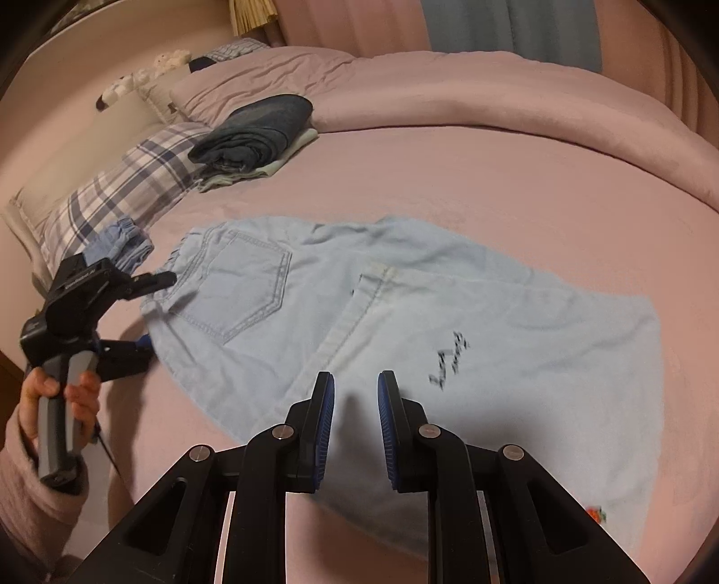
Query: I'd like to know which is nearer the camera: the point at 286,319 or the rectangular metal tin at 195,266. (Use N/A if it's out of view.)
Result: N/A
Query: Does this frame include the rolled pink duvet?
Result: Yes
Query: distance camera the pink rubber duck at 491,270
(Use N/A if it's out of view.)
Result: N/A
